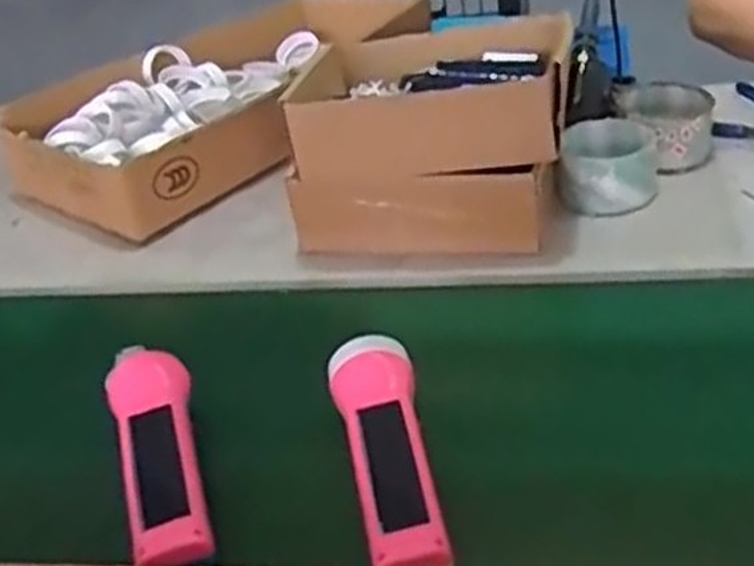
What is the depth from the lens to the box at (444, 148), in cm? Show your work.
Edge pixels: (282, 107), (565, 107)
Actual size parallel to the image plane ≈ 24.5 cm
Size in the image = 565 - 282 = 283 px
Focal length ≈ 930 px
Depth = focal length × actual size / size in the image = 930 × 24.5 / 283 = 80.5 cm
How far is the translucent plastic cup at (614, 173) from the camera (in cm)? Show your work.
Edge pixels: (558, 167), (657, 167)
Actual size parallel to the image plane ≈ 8.4 cm
Size in the image = 657 - 558 = 99 px
Depth = focal length × actual size / size in the image = 930 × 8.4 / 99 = 78.9 cm
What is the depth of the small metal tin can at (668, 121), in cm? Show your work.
Edge pixels: (614, 105), (715, 105)
Actual size parallel to the image plane ≈ 9.1 cm
Size in the image = 715 - 614 = 101 px
Depth = focal length × actual size / size in the image = 930 × 9.1 / 101 = 83.8 cm
